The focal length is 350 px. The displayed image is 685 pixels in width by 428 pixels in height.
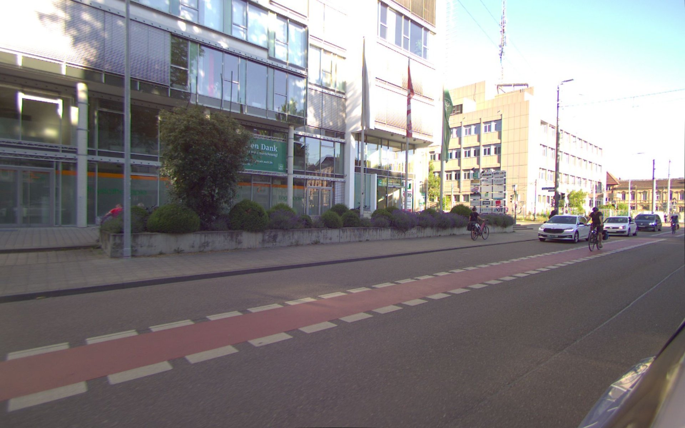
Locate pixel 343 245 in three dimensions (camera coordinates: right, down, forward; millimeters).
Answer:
(229, 1327, 13553)

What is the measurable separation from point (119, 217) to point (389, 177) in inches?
962

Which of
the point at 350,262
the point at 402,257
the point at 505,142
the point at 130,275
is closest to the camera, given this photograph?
the point at 130,275

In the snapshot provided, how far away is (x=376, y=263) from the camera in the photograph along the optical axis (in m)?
10.6

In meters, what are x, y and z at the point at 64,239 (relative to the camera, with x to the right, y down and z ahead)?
(-9.23, 0.95, 11.95)

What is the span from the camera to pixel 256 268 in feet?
29.4

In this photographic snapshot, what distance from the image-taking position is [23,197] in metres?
15.6

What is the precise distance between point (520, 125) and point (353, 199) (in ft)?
179

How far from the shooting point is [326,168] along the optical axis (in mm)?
26973

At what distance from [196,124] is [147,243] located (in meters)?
3.72

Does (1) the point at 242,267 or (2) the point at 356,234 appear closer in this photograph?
(1) the point at 242,267

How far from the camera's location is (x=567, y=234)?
18.0 meters

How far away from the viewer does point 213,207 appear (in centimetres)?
1252

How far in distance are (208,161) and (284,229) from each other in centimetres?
351

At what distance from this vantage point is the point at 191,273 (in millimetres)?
8066

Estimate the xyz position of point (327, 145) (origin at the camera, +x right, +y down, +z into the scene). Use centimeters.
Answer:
(-79, -467, 2655)

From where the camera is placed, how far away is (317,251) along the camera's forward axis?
12134 mm

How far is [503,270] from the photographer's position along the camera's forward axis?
9.17 metres

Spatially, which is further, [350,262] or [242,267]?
[350,262]

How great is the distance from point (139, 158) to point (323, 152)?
1435cm

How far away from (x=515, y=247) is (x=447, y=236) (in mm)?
3853

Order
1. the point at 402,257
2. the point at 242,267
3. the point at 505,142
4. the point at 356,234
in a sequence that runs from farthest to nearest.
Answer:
the point at 505,142 → the point at 356,234 → the point at 402,257 → the point at 242,267
